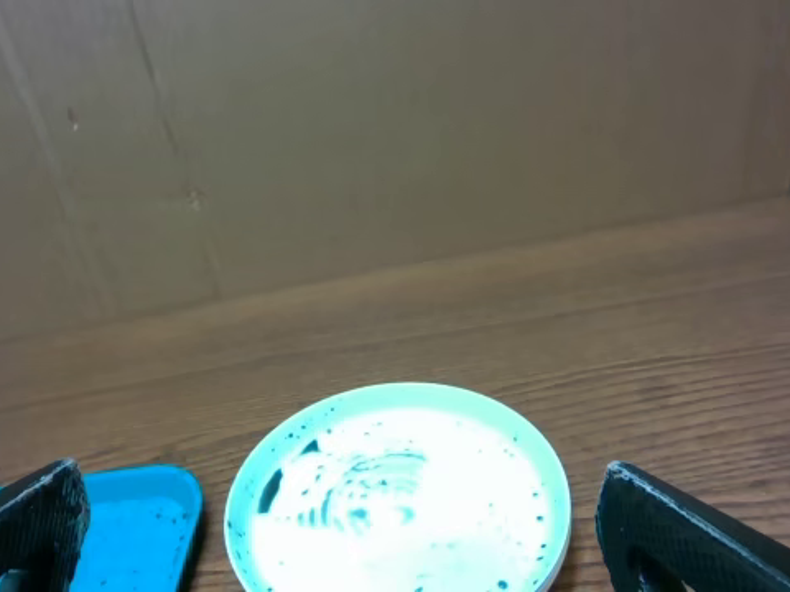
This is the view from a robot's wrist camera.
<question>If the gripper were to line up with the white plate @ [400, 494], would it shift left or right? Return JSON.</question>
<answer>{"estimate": "right"}</answer>
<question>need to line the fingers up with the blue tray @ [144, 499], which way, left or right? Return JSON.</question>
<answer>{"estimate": "left"}</answer>
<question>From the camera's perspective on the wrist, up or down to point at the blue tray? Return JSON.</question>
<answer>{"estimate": "down"}</answer>
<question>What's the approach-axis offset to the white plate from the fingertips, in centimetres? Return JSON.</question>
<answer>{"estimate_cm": 16.4}</answer>
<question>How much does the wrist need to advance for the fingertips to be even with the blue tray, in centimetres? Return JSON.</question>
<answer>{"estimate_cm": 19.9}</answer>
